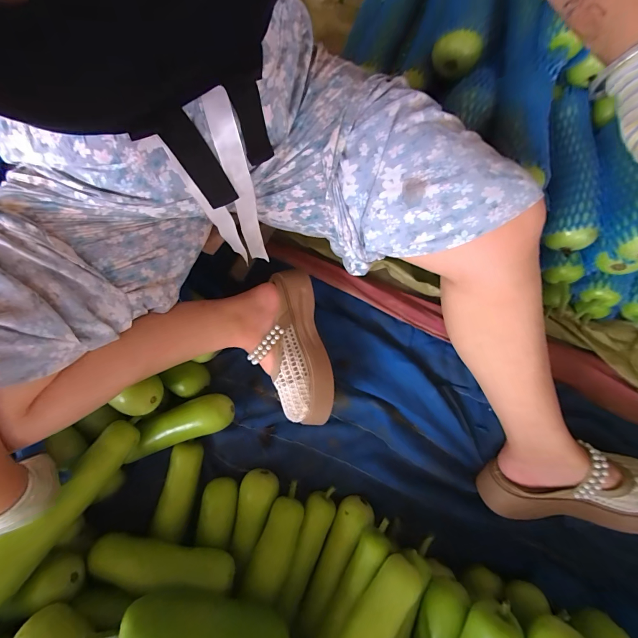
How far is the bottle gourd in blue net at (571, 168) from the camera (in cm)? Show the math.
Endpoints: (578, 88), (569, 250)
Real size ≈ 24.7 cm
Apparent size = sqrt((578 - 569)^2 + (250 - 88)^2) = 162 px
Focal length ≈ 320 px
Distance from the camera = focal length * real size / apparent size = 320 * 24.7 / 162 = 48.8 cm
